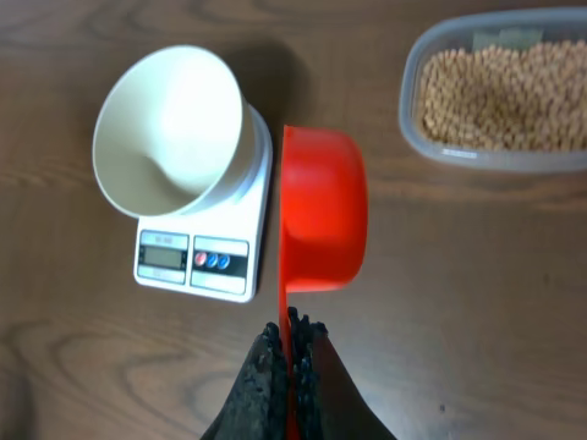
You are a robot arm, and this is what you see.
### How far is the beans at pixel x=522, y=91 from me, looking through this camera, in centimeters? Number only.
31.1

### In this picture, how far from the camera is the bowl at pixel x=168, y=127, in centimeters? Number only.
43.6

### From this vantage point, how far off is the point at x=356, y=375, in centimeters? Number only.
36.6

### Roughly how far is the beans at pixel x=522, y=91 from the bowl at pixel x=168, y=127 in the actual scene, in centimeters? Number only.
34.1

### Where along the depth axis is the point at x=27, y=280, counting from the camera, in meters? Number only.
0.531

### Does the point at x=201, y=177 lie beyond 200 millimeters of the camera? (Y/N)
Y.

